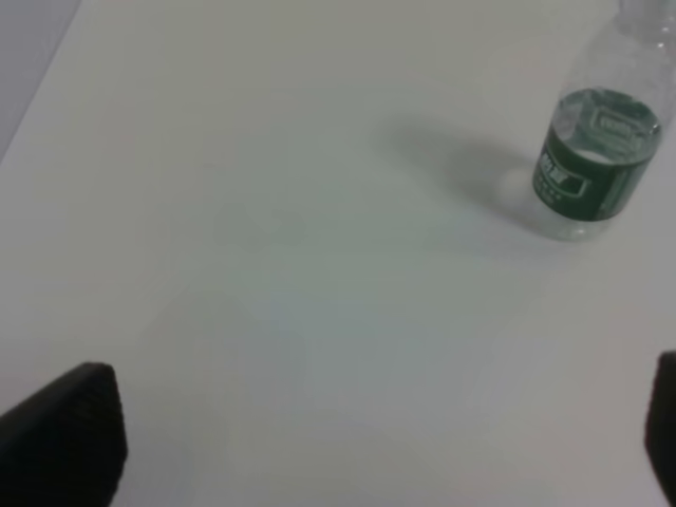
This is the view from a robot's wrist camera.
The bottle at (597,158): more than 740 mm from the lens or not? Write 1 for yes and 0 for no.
0
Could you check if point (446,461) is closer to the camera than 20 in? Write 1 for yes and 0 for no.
1
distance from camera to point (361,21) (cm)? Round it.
58 cm or so.
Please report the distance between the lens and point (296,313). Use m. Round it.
The depth is 0.39 m.
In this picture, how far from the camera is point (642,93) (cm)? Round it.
Point (642,93) sits about 34 cm away.
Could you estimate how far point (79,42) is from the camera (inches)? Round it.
Somewhere near 23 in.
